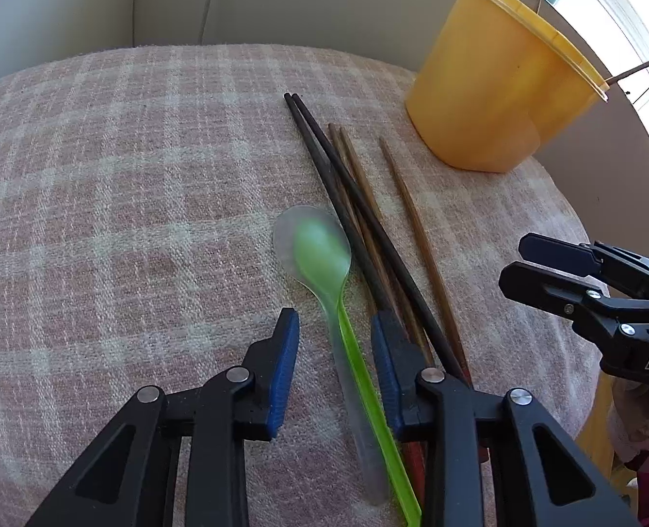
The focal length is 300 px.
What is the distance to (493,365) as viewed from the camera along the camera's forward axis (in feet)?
0.51

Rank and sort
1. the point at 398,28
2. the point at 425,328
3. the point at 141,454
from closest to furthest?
the point at 141,454 < the point at 425,328 < the point at 398,28

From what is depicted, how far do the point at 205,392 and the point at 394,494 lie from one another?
0.10m

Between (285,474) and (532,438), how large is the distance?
93 millimetres

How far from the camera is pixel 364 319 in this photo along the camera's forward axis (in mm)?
138

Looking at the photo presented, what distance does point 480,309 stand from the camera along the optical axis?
0.549 feet

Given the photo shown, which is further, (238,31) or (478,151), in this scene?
(238,31)

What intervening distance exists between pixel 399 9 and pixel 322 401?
0.38m

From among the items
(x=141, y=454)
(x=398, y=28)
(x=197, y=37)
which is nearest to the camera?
(x=141, y=454)

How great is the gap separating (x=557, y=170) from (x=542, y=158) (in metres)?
0.04

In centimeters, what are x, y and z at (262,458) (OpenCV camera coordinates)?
(-2.5, 7.8, 9.9)

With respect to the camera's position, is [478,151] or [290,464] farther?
[478,151]

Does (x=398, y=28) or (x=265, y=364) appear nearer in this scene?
(x=265, y=364)

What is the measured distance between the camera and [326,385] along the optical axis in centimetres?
11.8

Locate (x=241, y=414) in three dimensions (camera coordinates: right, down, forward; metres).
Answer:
(-0.020, 0.037, 0.065)

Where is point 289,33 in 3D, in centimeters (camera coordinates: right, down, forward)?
(-4.8, -29.5, 30.0)

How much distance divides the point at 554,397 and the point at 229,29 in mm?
543

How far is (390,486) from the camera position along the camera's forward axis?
10.3cm

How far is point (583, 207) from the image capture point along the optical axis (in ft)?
1.32

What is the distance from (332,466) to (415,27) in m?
0.41

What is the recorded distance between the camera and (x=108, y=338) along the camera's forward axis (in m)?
0.10

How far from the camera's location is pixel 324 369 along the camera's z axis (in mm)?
121

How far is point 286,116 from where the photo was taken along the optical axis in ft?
0.57
